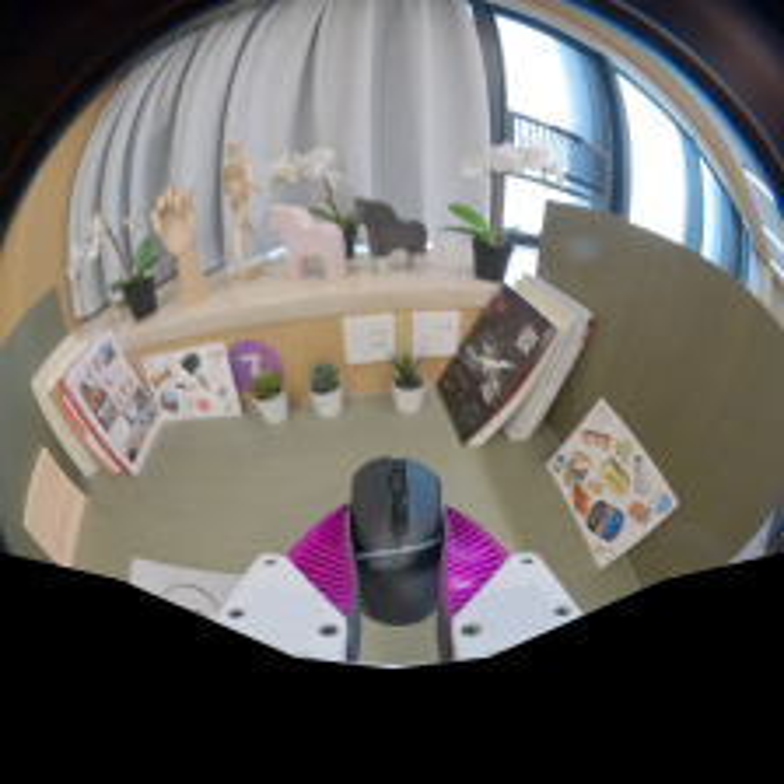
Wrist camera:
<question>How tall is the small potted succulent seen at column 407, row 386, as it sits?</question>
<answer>10.3 cm.</answer>
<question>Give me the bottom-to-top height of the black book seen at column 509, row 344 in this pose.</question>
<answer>20.3 cm.</answer>
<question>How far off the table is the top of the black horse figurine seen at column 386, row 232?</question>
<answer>34.5 cm.</answer>
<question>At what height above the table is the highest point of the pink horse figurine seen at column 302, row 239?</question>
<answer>34.1 cm.</answer>
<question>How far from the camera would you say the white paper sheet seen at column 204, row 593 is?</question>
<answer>26.8 cm.</answer>
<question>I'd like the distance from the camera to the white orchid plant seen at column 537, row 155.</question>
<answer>31.7 cm.</answer>
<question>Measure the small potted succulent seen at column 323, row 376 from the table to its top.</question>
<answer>8.9 cm.</answer>
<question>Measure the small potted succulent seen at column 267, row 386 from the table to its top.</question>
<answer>8.8 cm.</answer>
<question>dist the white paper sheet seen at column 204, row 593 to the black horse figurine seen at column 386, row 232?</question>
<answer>63.2 cm.</answer>
